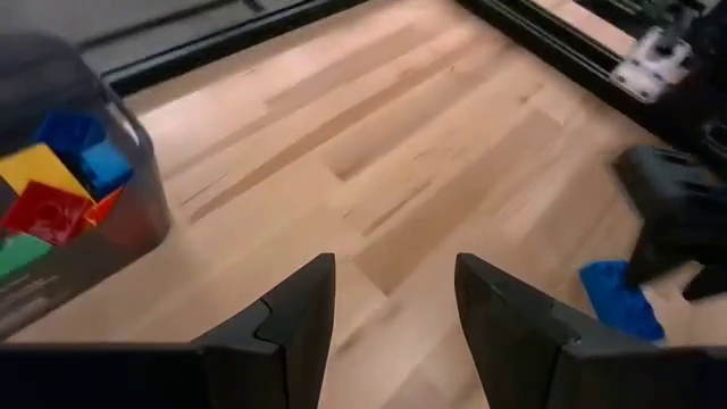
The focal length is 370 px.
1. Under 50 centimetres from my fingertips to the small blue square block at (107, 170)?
yes
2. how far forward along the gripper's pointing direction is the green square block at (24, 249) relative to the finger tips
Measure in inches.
3.0 inches
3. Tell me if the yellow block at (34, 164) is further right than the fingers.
no
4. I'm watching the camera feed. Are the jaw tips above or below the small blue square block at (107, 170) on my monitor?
below
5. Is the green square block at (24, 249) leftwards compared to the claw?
yes
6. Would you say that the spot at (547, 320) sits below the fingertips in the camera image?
yes
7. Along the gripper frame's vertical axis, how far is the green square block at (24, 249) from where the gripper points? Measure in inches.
1.2 inches down
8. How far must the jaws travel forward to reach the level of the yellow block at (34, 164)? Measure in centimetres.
12.3 centimetres
